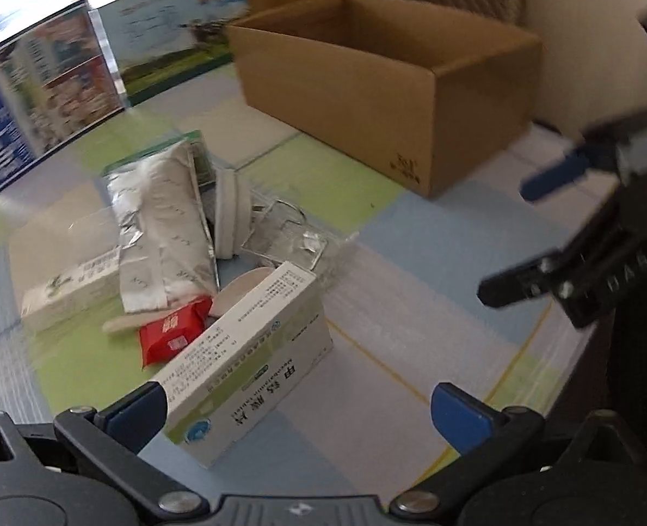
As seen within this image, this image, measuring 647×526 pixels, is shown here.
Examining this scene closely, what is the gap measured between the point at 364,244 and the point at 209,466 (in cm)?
21.1

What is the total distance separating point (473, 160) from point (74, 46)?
594 millimetres

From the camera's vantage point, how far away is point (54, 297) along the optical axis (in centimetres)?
30.8

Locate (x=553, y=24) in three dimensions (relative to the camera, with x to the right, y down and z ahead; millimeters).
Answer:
(519, -536, 685)

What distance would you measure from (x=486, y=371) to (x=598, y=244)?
0.439ft

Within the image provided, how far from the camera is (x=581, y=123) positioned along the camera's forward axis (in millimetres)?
792

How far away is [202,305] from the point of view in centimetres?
29.3

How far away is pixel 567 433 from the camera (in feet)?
0.26

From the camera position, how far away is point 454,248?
32.4 centimetres

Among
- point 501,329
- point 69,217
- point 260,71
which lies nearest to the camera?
point 501,329

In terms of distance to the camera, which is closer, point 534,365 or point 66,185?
point 534,365

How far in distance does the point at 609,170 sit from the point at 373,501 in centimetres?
21.5

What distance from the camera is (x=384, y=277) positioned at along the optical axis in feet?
1.02

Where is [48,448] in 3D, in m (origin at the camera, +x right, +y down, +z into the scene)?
(-0.066, 0.044, 0.073)

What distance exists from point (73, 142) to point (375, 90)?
0.52 metres

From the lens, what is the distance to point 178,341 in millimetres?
268

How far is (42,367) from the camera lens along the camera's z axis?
283 mm

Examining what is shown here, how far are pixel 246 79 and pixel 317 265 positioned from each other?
0.33 meters

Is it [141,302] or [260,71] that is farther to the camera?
[260,71]

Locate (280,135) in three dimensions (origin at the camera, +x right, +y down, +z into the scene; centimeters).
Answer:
(-5.1, -15.6, 47.7)

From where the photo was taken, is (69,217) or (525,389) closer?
(525,389)

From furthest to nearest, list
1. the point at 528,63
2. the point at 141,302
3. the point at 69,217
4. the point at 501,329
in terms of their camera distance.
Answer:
the point at 69,217 > the point at 528,63 > the point at 141,302 > the point at 501,329

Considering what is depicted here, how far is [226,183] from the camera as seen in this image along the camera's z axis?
0.32 meters
